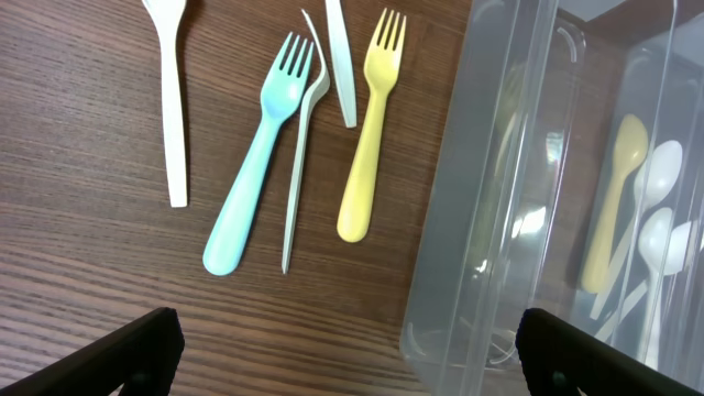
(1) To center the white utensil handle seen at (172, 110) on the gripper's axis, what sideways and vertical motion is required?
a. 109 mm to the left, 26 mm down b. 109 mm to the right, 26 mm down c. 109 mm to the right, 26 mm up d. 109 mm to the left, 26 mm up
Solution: d
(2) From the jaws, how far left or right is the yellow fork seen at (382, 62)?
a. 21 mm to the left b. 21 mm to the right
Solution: b
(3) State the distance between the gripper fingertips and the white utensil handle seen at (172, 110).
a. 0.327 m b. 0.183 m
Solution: b
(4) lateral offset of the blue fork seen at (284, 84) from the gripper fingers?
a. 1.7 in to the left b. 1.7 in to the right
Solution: a
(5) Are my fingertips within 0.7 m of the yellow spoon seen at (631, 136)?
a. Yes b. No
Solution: a
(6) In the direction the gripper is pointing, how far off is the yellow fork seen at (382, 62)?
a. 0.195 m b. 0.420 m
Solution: a
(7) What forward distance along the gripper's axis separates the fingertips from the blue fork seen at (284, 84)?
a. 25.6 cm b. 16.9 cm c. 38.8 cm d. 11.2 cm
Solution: b
